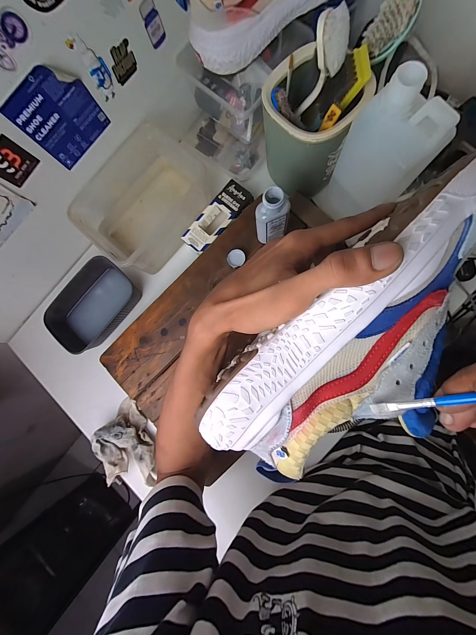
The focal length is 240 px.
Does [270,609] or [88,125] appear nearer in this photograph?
[270,609]

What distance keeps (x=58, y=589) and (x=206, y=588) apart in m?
1.027

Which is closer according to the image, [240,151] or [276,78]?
[276,78]

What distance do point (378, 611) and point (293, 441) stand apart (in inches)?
6.11

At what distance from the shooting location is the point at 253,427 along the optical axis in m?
0.178

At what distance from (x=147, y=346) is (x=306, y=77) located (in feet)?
1.533

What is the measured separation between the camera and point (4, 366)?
771mm

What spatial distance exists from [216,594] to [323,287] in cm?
27.9

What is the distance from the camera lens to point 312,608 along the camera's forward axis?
0.195m

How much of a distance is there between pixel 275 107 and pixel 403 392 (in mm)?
357

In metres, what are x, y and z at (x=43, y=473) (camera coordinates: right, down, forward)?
(-0.933, 0.748, 1.143)

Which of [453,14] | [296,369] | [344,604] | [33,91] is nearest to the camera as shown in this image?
[296,369]

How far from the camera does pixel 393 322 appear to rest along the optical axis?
157 millimetres

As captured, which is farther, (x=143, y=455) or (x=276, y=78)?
(x=143, y=455)

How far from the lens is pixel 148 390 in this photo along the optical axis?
0.410 meters

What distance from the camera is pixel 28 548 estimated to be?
81.9 cm

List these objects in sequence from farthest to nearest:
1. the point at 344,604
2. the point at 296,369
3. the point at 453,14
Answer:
the point at 453,14 > the point at 344,604 > the point at 296,369

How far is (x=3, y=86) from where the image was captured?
0.873 ft

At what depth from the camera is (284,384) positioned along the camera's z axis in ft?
0.554

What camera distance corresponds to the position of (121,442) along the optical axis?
1.340ft

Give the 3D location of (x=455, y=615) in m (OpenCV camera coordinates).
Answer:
(0.166, 0.227, 0.182)

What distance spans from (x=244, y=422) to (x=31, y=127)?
44.2 cm

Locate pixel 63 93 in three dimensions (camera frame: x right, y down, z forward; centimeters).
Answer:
(-22.5, -28.8, 30.7)
